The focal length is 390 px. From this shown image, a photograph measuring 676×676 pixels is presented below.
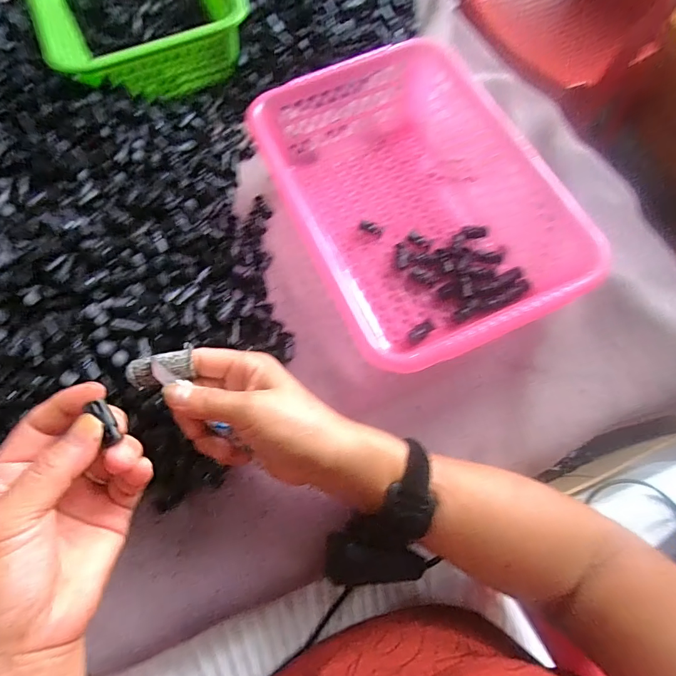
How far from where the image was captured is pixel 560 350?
35.6 cm

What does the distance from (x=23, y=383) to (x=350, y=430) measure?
0.267m

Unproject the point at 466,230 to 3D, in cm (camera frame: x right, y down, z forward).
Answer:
(13.3, -11.1, 40.7)

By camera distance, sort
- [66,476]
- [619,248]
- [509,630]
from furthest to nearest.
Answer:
[619,248] → [509,630] → [66,476]

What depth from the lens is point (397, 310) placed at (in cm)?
38.6

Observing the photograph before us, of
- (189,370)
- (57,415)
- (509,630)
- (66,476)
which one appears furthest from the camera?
(509,630)

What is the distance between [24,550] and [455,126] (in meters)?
0.478

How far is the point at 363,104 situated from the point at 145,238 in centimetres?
27.2

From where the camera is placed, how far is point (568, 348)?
35.9 centimetres

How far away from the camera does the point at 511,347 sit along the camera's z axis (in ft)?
1.154

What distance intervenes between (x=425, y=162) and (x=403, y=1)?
297 millimetres

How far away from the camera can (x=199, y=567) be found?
0.313 m

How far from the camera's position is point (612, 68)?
0.775m

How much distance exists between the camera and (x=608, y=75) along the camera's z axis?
788mm

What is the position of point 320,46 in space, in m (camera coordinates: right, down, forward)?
(-0.022, -0.366, 0.492)

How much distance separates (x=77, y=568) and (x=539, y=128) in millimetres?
575

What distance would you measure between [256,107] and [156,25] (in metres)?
0.308

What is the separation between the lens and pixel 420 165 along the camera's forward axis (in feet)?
1.455

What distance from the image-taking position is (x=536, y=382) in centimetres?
34.8

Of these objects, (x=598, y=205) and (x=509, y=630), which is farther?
(x=598, y=205)

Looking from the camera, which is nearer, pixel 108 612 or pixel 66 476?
pixel 66 476

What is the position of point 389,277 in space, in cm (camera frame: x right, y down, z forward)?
(5.2, -6.1, 39.6)
